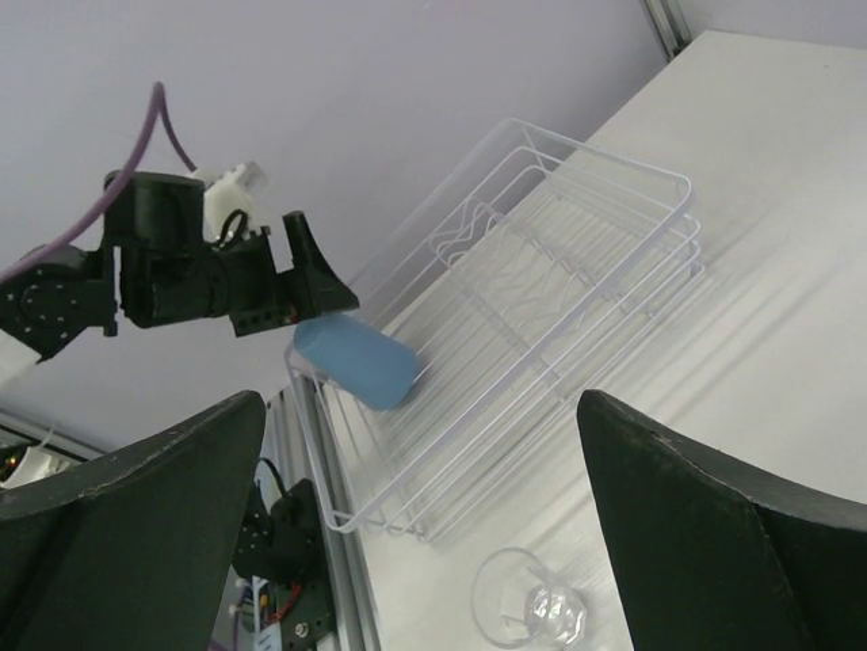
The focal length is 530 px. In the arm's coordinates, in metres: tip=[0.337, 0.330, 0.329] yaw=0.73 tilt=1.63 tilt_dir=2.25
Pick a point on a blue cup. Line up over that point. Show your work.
Blue cup: at (369, 362)
Going straight down, the gripper lands at: (713, 643)
Gap right in the image: about -0.239 m
Gap up in the image: about 0.294 m
Image right, in the arm's axes = (cos(yaw), sin(yaw)) = (cos(0.73), sin(0.73)) = (0.745, 0.667)
Image up, in the arm's axes = (-sin(yaw), cos(yaw)) = (-0.667, 0.745)
Move = gap right * image right + gap up * image up = -0.239 * (0.745, 0.667) + 0.294 * (-0.667, 0.745) = (-0.374, 0.060) m
Target = tip + move = (0.337, 0.330) + (-0.374, 0.060) = (-0.037, 0.390) m
Length of the move = sqrt((-0.374)^2 + 0.060^2) = 0.379 m
Lined up before the move (within 0.02 m)? 0.379 >= 0.02, so no
